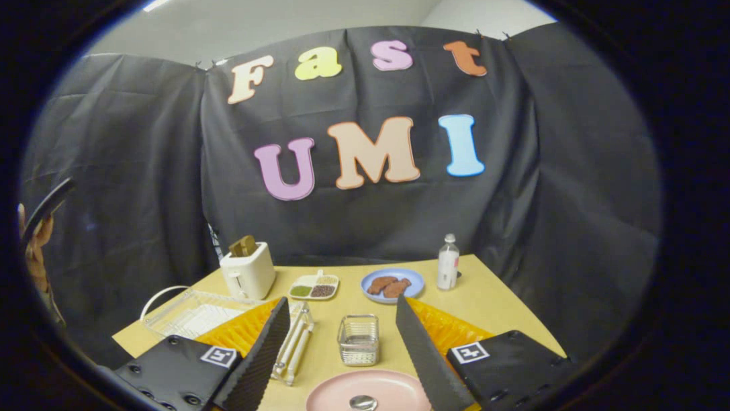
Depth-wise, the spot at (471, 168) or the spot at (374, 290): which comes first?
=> the spot at (374, 290)
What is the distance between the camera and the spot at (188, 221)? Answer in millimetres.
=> Close to 894 mm.
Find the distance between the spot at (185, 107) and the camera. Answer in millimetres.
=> It's roughly 828 mm from the lens.
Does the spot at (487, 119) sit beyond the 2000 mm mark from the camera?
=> No.
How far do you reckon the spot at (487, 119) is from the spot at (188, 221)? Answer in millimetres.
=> Best guess: 1590 mm.
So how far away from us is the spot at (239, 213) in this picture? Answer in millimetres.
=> 1030 mm from the camera.
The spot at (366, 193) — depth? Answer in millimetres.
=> Roughly 950 mm from the viewpoint.
